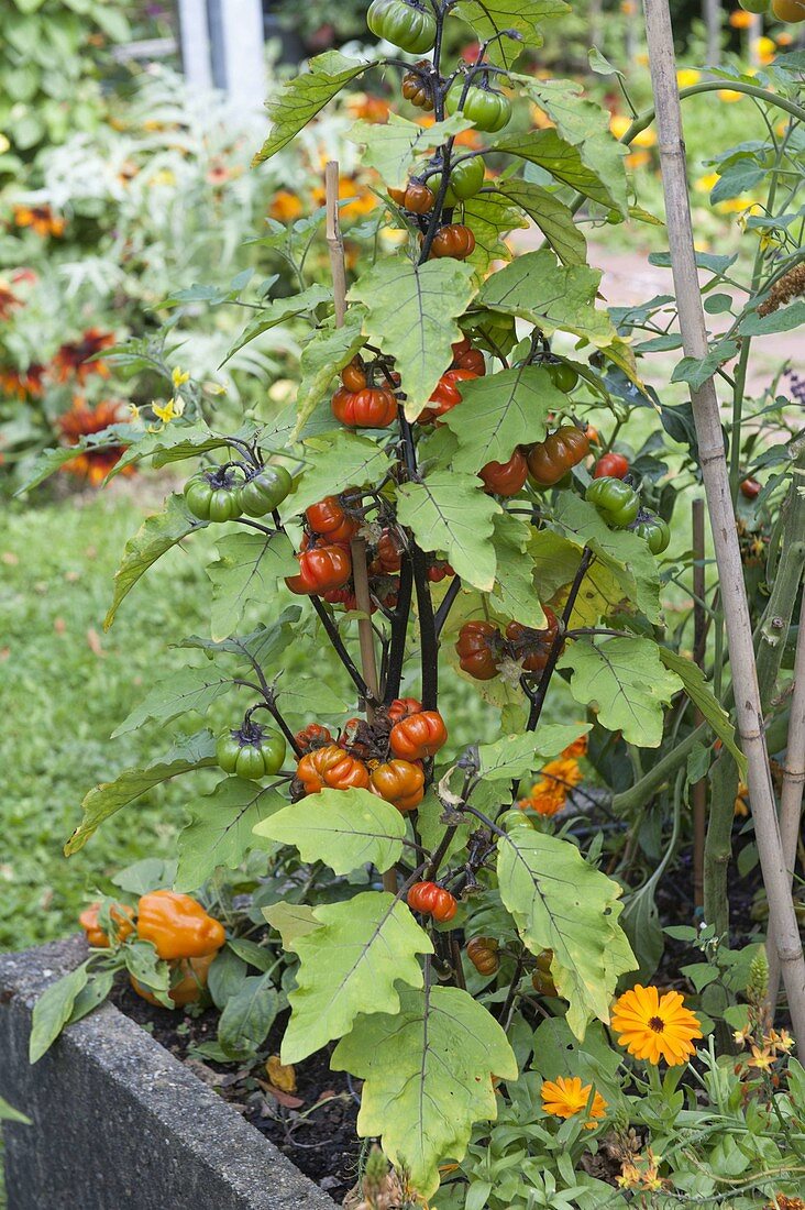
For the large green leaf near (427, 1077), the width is 11 centimetres.
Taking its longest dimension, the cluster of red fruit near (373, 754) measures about 11 centimetres.
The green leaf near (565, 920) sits 136 centimetres from the camera.
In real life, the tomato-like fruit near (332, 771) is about 5 centimetres long.
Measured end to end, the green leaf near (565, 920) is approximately 14 centimetres.
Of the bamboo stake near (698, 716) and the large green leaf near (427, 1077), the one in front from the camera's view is the large green leaf.
